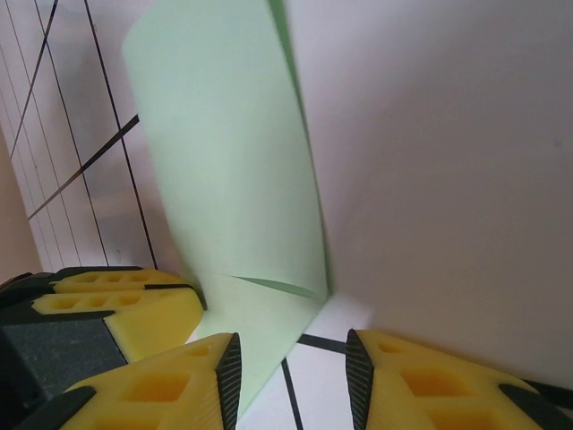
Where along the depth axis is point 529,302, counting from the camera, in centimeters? 6.5 cm.
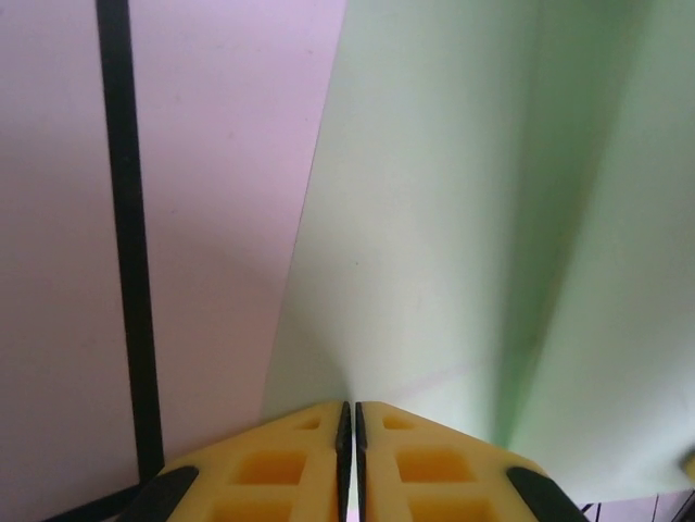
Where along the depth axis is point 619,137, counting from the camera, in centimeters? 14.9 cm.
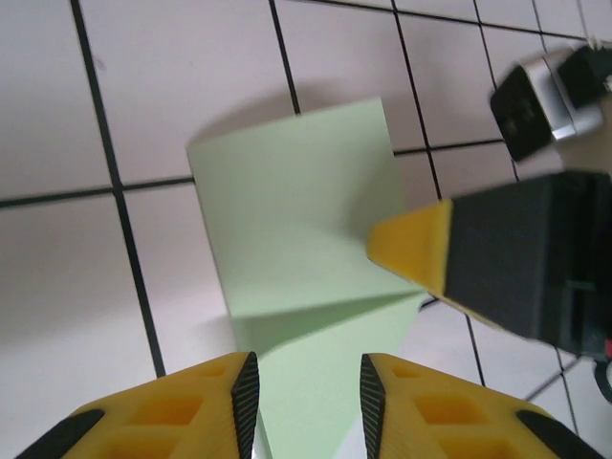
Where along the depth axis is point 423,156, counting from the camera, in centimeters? 26.0 cm.
